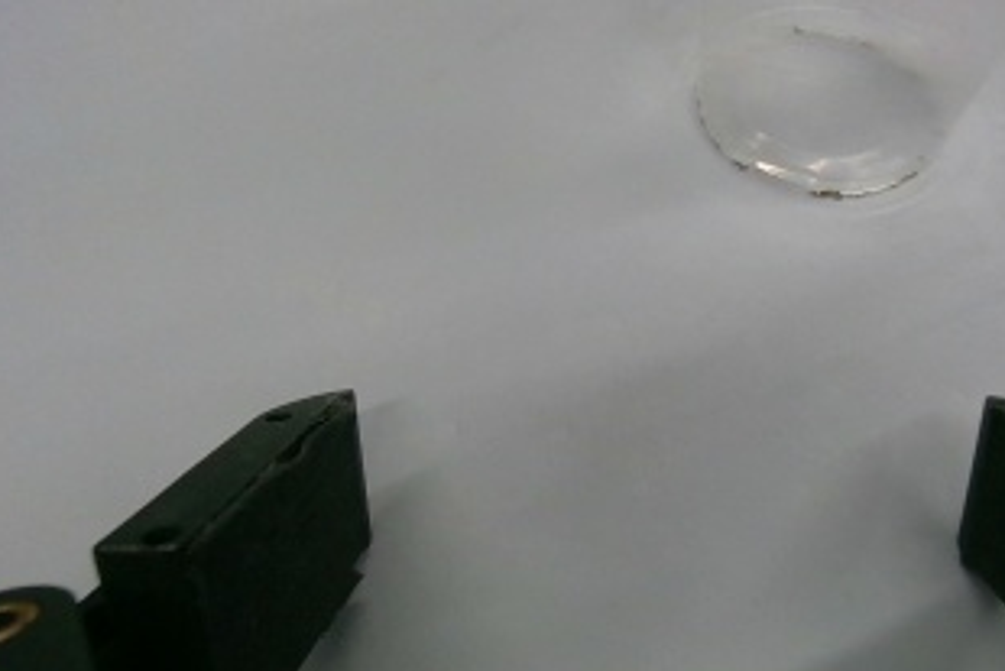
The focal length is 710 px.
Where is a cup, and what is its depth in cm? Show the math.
Position in the image: (834, 89)
Opposite edges: (698, 100), (970, 100)
Apparent size = 970 - 698 = 272 px
True size ~ 5.6 cm
Depth = focal length * true size / apparent size = 710 * 5.6 / 272 = 14.6 cm
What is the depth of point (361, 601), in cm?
9.6
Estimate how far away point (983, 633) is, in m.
0.094
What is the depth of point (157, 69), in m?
0.149
